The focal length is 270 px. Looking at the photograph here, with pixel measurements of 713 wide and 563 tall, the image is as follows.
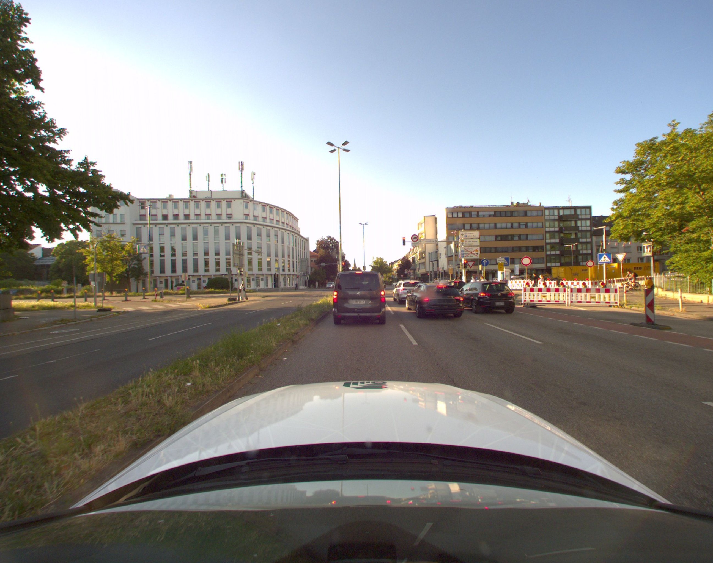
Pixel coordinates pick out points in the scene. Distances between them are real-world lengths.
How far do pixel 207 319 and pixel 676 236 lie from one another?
84.4 ft

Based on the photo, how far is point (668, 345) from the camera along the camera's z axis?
5.89 metres

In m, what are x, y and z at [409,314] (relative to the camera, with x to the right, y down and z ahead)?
(2.17, 1.55, 12.18)

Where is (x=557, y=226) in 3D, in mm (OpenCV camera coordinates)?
(46725, -12672, 63633)

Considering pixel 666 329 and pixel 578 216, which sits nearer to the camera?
pixel 666 329

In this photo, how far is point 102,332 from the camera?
10069 millimetres

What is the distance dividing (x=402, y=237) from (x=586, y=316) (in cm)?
1720

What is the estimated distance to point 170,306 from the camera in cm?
2432

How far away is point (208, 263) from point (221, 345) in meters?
70.6

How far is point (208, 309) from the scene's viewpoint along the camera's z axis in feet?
59.7

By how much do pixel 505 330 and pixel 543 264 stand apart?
67.9 metres

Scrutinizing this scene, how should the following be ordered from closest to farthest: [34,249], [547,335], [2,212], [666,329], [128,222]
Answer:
[547,335] < [666,329] < [2,212] < [34,249] < [128,222]

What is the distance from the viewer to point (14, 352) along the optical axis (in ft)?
23.3

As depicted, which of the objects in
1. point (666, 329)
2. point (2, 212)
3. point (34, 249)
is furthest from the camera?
point (34, 249)

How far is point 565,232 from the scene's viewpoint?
63.8m

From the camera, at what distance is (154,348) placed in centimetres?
661

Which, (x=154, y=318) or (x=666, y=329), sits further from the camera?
(x=154, y=318)

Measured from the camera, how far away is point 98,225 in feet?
48.9

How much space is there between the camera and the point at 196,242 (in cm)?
6045

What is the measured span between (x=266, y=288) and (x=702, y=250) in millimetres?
67181

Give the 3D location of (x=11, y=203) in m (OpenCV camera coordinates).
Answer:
(-15.62, -3.35, 11.92)

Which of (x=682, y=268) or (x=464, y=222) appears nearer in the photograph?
(x=682, y=268)

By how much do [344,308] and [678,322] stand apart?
36.7 ft
